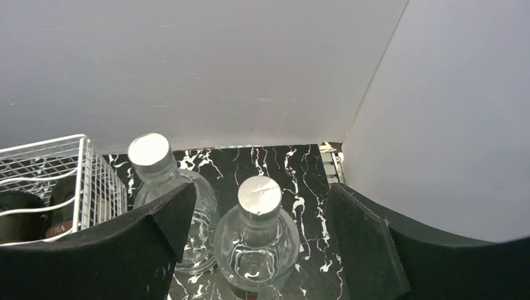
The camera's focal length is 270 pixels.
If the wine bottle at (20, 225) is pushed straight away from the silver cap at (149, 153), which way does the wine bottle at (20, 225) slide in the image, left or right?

left

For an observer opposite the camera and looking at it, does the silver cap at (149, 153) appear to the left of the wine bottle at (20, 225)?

yes

